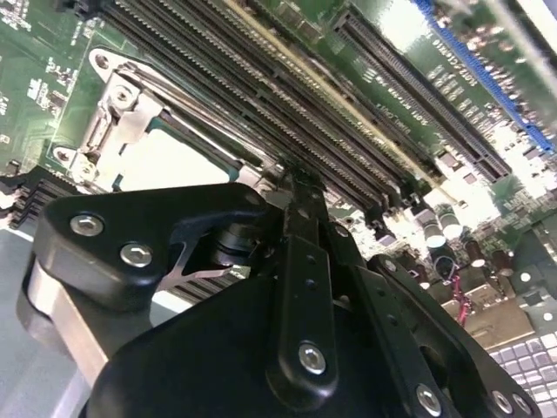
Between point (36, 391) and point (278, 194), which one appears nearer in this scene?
point (278, 194)

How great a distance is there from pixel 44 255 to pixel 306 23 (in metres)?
0.10

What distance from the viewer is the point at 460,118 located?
0.410 ft

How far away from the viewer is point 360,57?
12.1 cm

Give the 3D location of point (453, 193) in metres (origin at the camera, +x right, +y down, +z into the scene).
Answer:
(0.079, -0.006, 0.153)

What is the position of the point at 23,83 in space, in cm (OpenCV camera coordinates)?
(-10.5, -5.2, 14.2)

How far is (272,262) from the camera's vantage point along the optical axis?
96mm

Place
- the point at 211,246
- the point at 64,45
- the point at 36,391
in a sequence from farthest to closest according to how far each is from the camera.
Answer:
the point at 36,391 > the point at 64,45 > the point at 211,246

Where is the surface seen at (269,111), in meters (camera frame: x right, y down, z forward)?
(-0.003, -0.038, 0.137)

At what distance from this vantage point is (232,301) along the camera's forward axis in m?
0.07

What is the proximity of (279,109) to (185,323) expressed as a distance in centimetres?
9.5

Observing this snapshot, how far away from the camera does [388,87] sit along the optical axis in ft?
0.42

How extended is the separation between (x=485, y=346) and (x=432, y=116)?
0.395 ft

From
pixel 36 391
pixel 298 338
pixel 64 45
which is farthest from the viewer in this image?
pixel 36 391

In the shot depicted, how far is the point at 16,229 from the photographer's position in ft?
0.63

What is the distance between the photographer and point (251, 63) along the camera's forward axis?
4.91 inches

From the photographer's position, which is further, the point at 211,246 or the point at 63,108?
the point at 63,108

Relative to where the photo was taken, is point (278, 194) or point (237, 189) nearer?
point (237, 189)

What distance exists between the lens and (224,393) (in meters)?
0.06

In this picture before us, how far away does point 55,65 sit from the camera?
0.445 feet

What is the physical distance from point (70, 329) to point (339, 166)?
114 millimetres

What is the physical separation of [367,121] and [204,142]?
6.7cm

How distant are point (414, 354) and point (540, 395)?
0.12 meters
